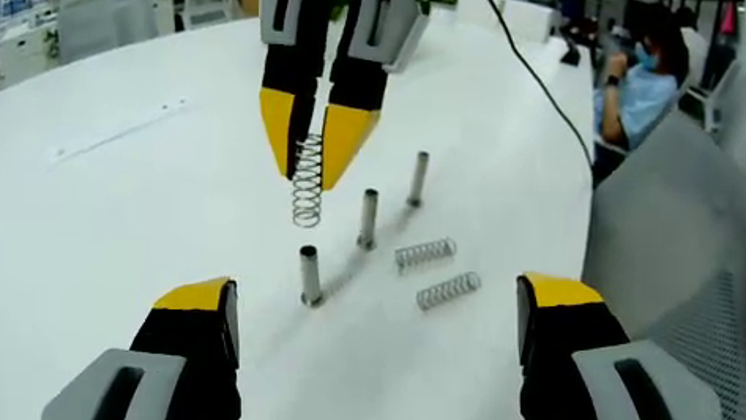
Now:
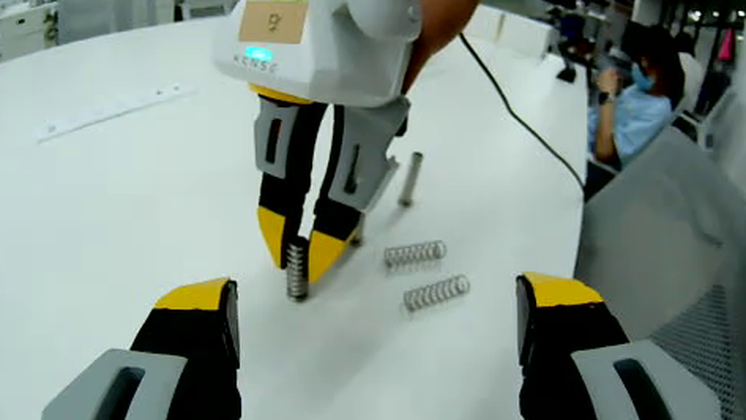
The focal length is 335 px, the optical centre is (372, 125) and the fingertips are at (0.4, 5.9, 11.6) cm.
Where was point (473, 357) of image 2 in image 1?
[484, 354]
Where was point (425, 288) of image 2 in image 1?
[436, 286]
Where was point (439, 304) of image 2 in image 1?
[451, 301]
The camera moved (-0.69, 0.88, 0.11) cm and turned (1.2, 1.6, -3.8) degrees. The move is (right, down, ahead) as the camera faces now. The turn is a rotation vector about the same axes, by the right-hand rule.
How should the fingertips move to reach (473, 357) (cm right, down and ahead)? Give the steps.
Same point in image 1: (484, 354)
Lens distortion: large, but it has little effect on this depth
Without the rotation = (484, 354) rotated by (-1.2, -1.6, 3.8) degrees = (460, 369)
Parallax in x = 460 - 473 = -13 px
Pixels from centre = 460 - 372 = 88 px
Depth = (focal length * move right - pixels from centre * move ahead) / parallax = (335 * (-0.69) - 88 * 0.11) / (-13) = (-231.15 - 9.68) / (-13) = -240.83 / (-13) = 18.5 cm
Right of the camera ~ 7.1 cm
Down from the camera ~ 16.2 cm
From the fingertips = (right, down, depth) - fingertips = (7.1, 16.2, 18.5) - (0.4, 5.9, 11.6) = (6.7, 10.3, 6.9) cm
Would closing now pinch that exact spot? no
